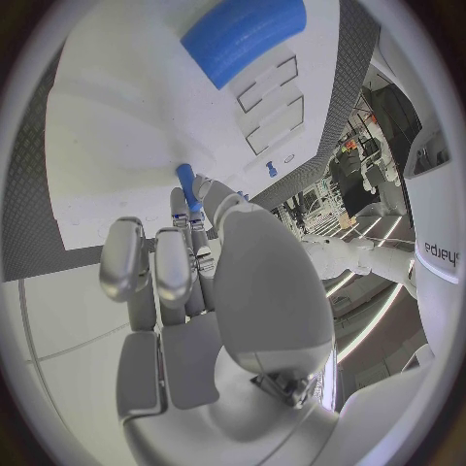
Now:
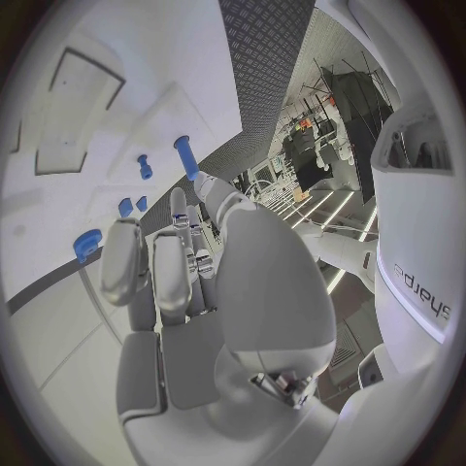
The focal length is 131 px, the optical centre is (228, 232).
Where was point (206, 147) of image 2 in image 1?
[295, 164]
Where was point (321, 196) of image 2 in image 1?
[369, 223]
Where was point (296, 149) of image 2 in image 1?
[342, 172]
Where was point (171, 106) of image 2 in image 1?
[296, 135]
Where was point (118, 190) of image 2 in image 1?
[240, 182]
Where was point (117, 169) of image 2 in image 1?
[253, 165]
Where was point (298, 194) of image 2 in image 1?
[344, 220]
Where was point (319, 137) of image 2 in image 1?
[365, 158]
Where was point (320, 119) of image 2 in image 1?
[365, 139]
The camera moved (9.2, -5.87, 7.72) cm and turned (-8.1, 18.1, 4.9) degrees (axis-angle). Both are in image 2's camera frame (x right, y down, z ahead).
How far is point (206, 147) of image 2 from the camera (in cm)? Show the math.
Same point in image 1: (295, 164)
Lens distortion: too large to triangulate
Estimated depth ≈ 20.0 cm
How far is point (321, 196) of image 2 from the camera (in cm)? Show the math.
Same point in image 1: (369, 223)
Lens distortion: too large to triangulate
Estimated depth ≈ 270.5 cm
